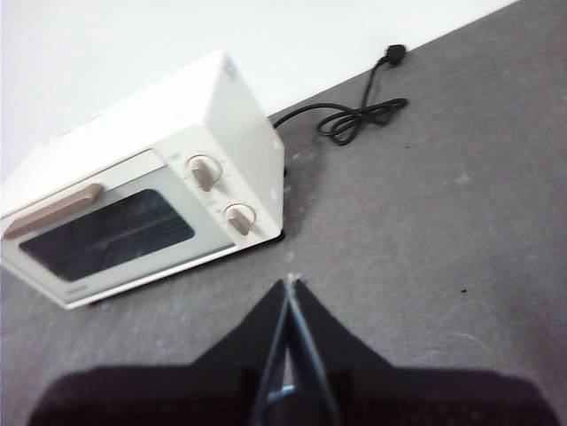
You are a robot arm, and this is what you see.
What distance separates the spot at (273, 380) from the camera (inches)?
In camera coordinates, the spot at (273, 380) has a depth of 3.7 inches.
Depth to the spot at (484, 113), please. Use inches.
The depth of the spot at (484, 113) is 20.7 inches.
Is it the case that the spot at (395, 81) is closer to the camera than the spot at (295, 352)? Reply YES or NO.
NO
